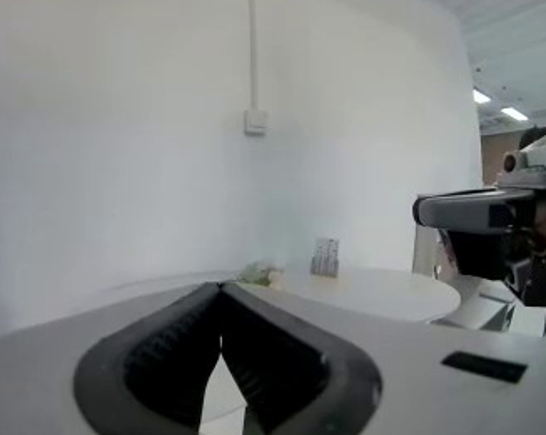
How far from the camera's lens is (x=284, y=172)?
3.390 ft

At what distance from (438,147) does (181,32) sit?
1.663 m

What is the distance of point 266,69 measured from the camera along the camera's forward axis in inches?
36.76

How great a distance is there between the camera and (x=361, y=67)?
116.5 centimetres

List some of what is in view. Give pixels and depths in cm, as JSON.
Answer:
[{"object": "tabletop", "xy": [369, 290], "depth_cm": 89.0}]

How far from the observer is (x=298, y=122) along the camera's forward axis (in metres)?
1.032

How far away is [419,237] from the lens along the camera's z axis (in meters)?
1.475

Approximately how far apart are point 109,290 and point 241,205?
1.929 feet

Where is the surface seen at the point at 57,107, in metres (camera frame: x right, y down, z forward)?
(-0.736, -0.356, 0.608)

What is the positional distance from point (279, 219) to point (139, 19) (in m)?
0.989

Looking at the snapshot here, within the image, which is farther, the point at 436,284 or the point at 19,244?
the point at 436,284

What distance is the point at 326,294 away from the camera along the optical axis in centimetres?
85.4

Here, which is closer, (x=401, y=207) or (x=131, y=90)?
(x=131, y=90)

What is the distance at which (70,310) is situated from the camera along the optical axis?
739 mm

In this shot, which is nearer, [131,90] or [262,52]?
[131,90]

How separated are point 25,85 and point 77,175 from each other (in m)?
0.403

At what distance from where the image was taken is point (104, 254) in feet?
2.523

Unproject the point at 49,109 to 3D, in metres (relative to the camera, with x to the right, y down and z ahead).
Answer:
(-0.765, -0.348, 0.595)
